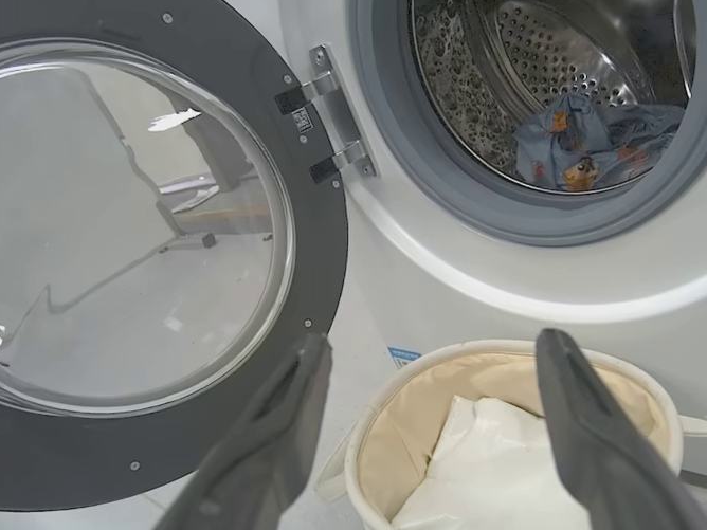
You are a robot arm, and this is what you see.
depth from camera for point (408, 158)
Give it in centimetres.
about 54.1 cm
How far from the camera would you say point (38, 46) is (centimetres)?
about 40.4 cm
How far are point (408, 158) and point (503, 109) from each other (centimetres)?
about 32.9 cm
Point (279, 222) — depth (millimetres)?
about 523 mm
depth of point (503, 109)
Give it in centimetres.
about 78.9 cm
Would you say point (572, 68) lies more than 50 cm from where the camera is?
yep
